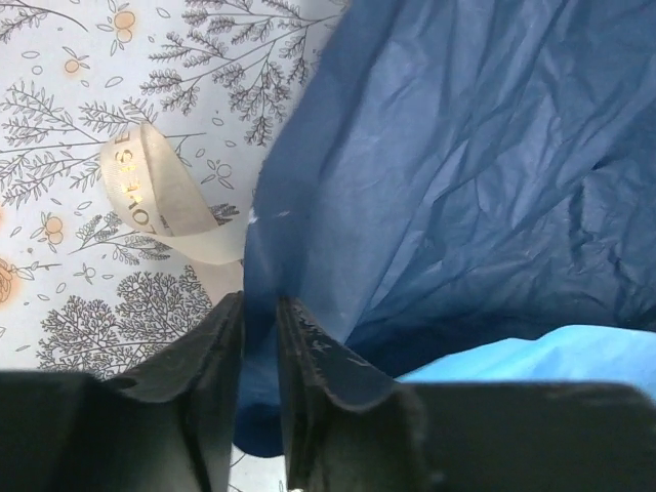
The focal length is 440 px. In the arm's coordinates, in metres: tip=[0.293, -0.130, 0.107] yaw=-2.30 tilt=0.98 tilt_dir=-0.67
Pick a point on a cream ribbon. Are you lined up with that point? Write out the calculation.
Cream ribbon: at (154, 194)
Where the gripper would land if it went straight down: (257, 306)
Error right in the image ≈ -0.069 m
Error up in the image ≈ 0.063 m
Image right, in the arm's axes = (cos(yaw), sin(yaw)) = (cos(-2.30), sin(-2.30)) = (-0.666, -0.746)
Image up, in the arm's axes = (-sin(yaw), cos(yaw)) = (0.746, -0.666)
Move = error right * image right + error up * image up = -0.069 * (-0.666, -0.746) + 0.063 * (0.746, -0.666) = (0.093, 0.010) m
Goal = tip + move = (0.293, -0.130) + (0.093, 0.010) = (0.386, -0.120) m
Distance to move = sqrt(0.093^2 + 0.010^2) = 0.094 m
Lined up (within 0.02 m)? 0.094 >= 0.02, so no
